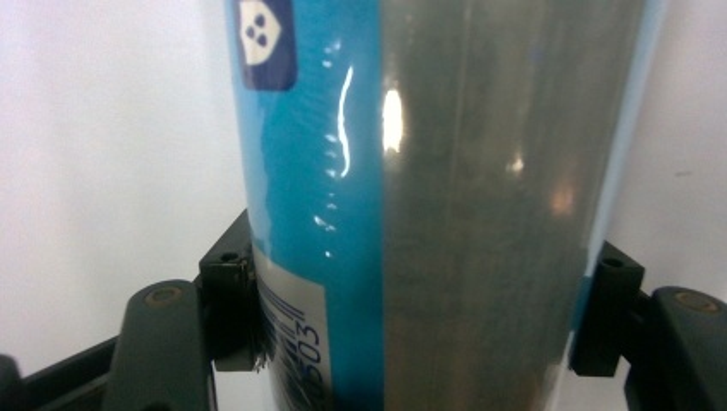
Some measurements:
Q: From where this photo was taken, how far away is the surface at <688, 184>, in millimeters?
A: 101 mm.
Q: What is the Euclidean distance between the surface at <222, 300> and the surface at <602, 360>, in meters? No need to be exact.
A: 0.08 m.
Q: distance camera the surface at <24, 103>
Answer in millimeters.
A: 94 mm.
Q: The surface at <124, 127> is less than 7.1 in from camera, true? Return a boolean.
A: True
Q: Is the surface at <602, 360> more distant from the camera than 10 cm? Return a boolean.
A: False
